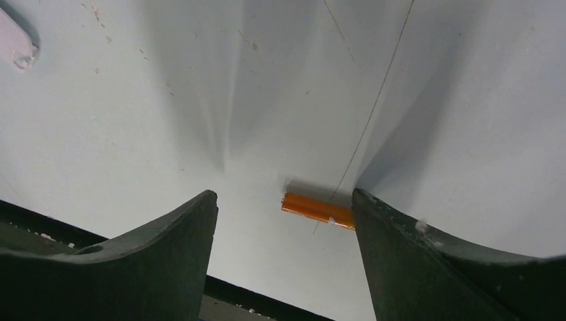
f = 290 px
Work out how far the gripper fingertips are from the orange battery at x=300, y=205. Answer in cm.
roughly 1.4 centimeters
